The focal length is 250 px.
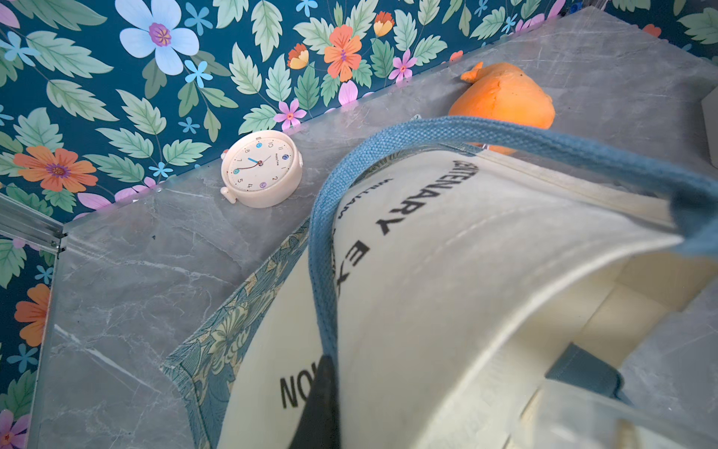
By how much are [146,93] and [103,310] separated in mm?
303

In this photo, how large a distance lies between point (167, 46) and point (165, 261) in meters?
0.29

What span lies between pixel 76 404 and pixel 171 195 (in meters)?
0.29

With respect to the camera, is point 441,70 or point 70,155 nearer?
point 70,155

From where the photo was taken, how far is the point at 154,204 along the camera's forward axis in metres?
0.44

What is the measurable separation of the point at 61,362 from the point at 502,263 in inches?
20.79

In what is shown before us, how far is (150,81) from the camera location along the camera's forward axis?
36.2 cm

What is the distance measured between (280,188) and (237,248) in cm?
10.7

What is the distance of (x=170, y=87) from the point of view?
37.6cm

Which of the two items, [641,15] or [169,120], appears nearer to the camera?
[169,120]

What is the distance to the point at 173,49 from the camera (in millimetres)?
346

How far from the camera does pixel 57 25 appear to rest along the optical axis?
292 mm

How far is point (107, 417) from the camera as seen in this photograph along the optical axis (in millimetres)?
296

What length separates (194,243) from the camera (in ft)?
1.29

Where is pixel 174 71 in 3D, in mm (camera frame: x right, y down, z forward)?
(-250, -210, 363)

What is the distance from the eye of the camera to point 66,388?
1.042ft

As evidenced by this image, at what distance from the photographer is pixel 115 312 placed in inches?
14.03

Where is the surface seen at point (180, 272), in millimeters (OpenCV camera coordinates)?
(-246, 65, 371)

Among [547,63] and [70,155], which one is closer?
[70,155]

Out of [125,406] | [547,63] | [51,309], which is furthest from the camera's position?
[547,63]

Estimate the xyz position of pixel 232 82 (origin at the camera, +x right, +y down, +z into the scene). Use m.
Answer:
(-0.183, -0.215, 0.401)

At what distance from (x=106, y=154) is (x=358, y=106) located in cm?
43.5

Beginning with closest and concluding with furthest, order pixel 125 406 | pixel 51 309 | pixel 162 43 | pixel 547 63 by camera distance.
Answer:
pixel 125 406 < pixel 162 43 < pixel 51 309 < pixel 547 63
